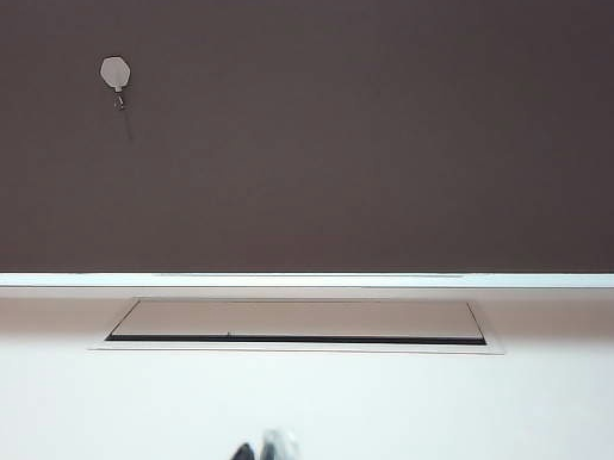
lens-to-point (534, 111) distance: 55.3 cm
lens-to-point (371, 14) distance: 53.4 cm
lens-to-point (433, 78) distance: 54.9 cm
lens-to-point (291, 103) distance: 56.8 cm
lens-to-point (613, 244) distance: 59.4 cm
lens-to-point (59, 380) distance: 46.8 cm
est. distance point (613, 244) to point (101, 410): 53.9 cm
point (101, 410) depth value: 42.5 cm
